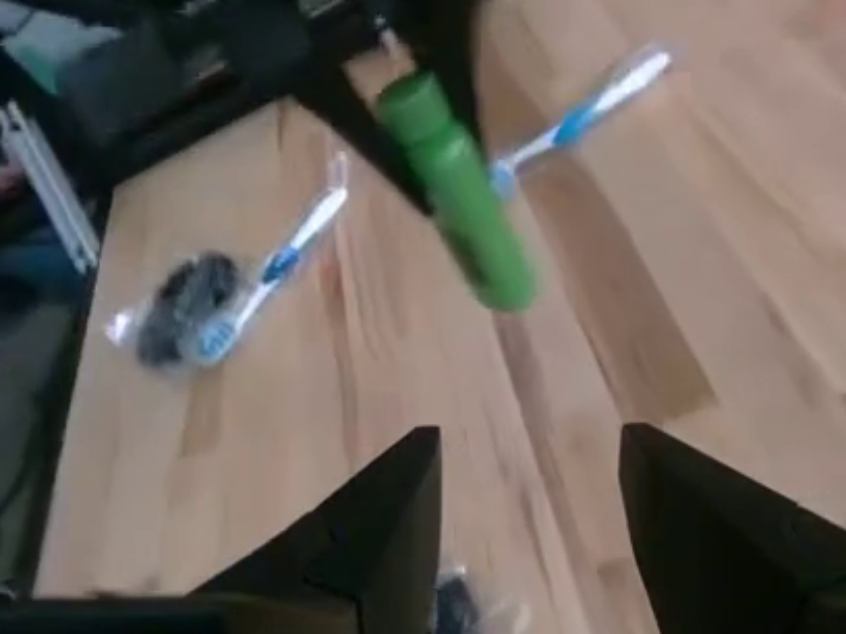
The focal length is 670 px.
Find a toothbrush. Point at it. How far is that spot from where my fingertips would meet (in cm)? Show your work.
Where the fingertips would meet: pixel (542, 447), depth: about 10.9 cm
Toothbrush: pixel (218, 334), depth: about 43.7 cm
Ahead = object depth - fingertip depth = 43.7 - 10.9 = 32.8 cm
Right of the fingertips: about -17.9 cm
Down from the fingertips: about -1.8 cm
Straight-line distance = sqrt(ahead^2 + right^2 + down^2) = sqrt(32.8^2 + (-17.9)^2 + (-1.8)^2) = 37.4 cm
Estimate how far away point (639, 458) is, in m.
0.095
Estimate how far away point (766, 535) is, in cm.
6.8
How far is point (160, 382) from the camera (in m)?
0.458
